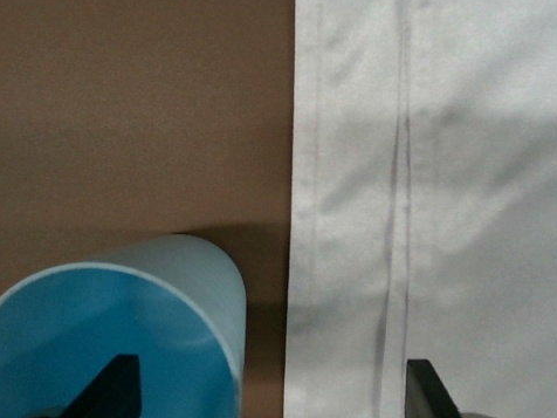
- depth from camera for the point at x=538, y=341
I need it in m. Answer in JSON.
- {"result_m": 0.199}
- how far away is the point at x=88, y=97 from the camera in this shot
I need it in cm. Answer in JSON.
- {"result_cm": 19.6}
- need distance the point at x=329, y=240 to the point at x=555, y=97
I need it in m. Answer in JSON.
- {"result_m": 0.112}
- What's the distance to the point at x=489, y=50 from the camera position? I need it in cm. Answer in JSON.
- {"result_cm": 18.0}
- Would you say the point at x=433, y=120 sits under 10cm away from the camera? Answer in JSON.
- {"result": false}
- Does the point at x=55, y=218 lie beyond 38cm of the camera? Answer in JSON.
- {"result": false}
